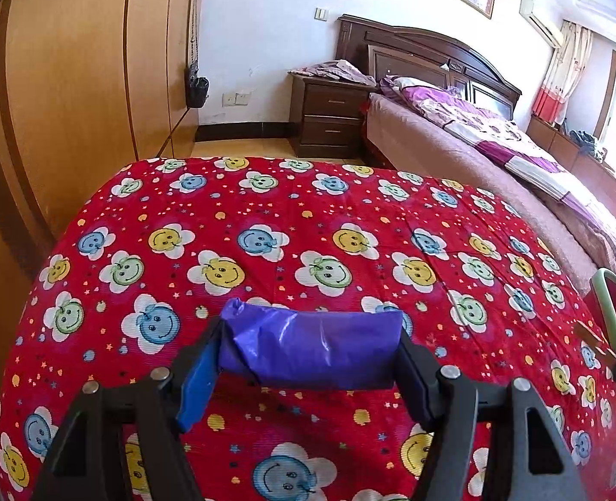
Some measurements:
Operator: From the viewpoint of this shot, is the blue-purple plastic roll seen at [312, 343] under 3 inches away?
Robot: No
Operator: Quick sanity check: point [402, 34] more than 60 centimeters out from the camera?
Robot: Yes
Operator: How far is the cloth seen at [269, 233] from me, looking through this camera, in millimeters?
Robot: 205 millimeters
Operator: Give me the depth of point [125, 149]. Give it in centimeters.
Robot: 47.5 centimeters
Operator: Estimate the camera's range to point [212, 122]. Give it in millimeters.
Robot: 1580 millimeters
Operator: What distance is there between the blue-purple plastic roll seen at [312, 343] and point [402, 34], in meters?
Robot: 2.128 meters
